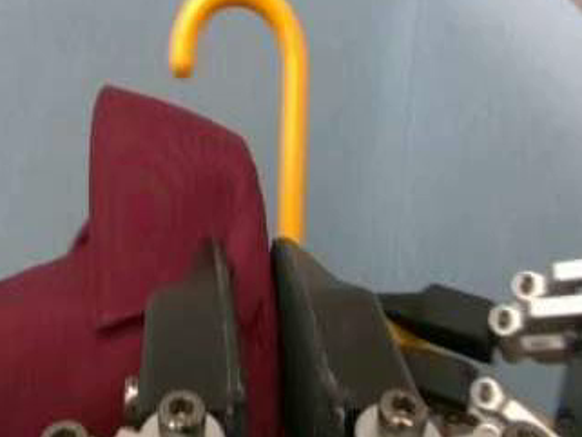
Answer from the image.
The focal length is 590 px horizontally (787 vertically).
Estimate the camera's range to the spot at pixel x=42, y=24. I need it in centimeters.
about 48.3 cm
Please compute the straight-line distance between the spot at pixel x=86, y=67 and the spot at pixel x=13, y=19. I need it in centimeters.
about 6.8 cm
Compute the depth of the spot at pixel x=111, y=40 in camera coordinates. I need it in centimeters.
about 51.7 cm
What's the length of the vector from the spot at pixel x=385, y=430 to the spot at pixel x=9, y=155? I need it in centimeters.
about 48.3 cm
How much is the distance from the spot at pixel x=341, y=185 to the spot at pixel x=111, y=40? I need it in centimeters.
about 29.7 cm
